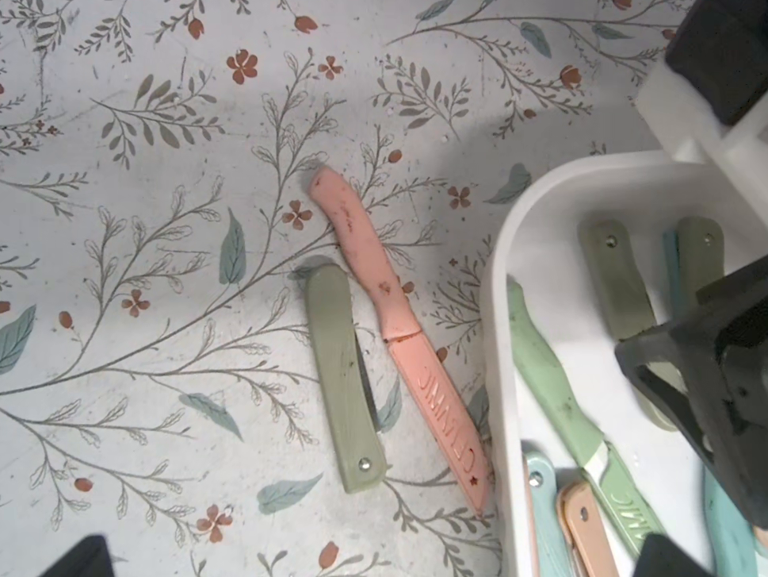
By how much should the gripper move forward to bring its tips level with the pink knife seen at (x=385, y=311) (mm)? Leave out the unit. 156
Estimate the straight-line distance from the gripper tips to the olive knife seen at (x=341, y=378). Answer in mm. Leave out the unit. 152
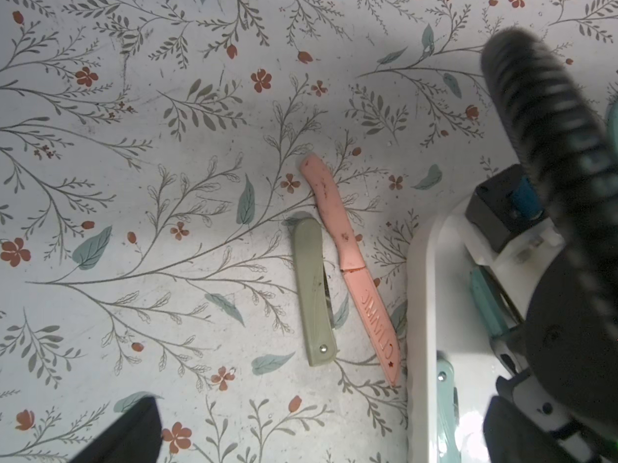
By how much should the gripper move forward to bring its tips level with the pink sheathed knife seen at (x=353, y=267) (mm)? Leave out the unit. 146
Estimate the straight-line distance from the gripper tips to the olive folding knife seen at (x=313, y=293). Answer in mm. Leave out the unit. 145
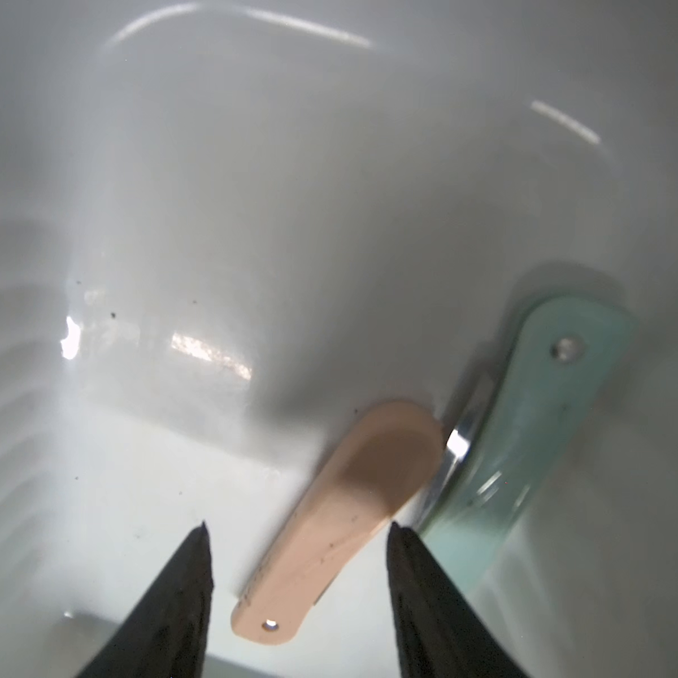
By how much should the gripper move forward to bring its tips level with the mint folding knife seen at (x=537, y=422) (mm)? Leave out the unit. 9
